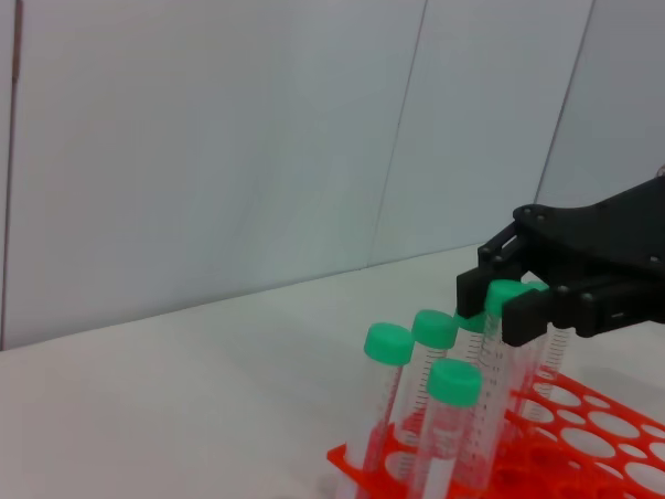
From the viewpoint of this photo, the tube at (490, 364) is 306 mm away.
Looking through the camera, the spot at (152, 77) is about 456 mm away.
The range from the camera to the spot at (656, 29) is 852 mm.
The rack at (592, 421) appears at a camera distance of 392 mm.
